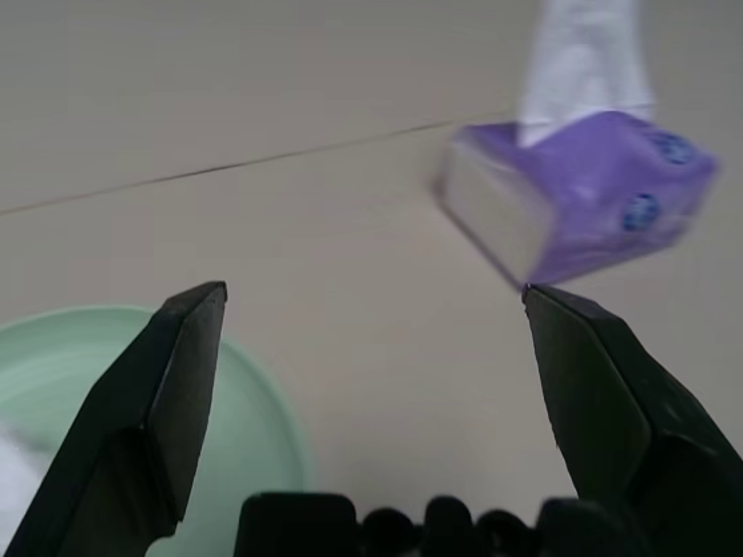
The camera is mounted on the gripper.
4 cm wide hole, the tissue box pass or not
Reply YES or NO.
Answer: NO
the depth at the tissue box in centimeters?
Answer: 27.2
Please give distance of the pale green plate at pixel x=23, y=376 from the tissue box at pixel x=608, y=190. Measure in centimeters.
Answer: 30.0
